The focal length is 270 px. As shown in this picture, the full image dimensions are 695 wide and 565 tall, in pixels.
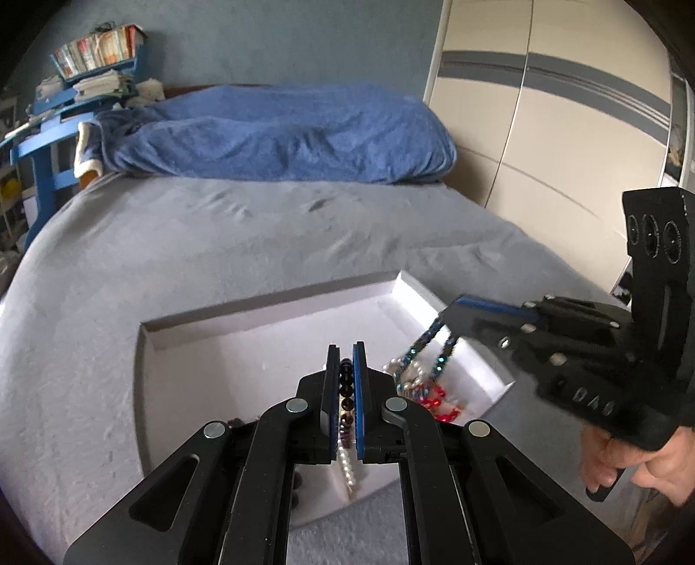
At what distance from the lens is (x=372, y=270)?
0.388m

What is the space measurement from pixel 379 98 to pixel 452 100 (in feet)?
3.020

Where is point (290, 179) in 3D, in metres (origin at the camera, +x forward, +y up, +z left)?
(0.775, 0.336, 0.179)

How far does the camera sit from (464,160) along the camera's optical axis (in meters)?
1.456

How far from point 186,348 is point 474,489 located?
245 mm

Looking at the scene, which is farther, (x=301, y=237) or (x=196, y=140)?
(x=196, y=140)

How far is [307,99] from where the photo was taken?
2.803 feet

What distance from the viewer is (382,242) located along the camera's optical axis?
0.468 m

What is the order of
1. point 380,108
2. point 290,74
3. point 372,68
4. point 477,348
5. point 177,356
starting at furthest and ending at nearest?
point 372,68, point 290,74, point 380,108, point 477,348, point 177,356

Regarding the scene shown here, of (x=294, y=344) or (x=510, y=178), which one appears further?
(x=510, y=178)

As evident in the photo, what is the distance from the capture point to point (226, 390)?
0.633 ft

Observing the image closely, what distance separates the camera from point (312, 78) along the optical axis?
1.244m

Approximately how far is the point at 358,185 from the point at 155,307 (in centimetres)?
69.5

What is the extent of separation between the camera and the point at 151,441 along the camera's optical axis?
0.122 m

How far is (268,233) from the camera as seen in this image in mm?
421

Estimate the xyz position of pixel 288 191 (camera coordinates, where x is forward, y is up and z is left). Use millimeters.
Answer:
(645, 245, 151)

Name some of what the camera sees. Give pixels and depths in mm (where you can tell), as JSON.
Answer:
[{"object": "blue beaded necklace", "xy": [428, 348]}, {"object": "white pearl strand", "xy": [409, 372]}, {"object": "white shallow tray", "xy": [269, 313], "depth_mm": 252}, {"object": "grey bed sheet", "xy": [217, 244], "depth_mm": 373}, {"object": "blue duvet", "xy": [282, 135], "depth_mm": 737}]

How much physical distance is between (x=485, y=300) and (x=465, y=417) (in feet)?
0.426
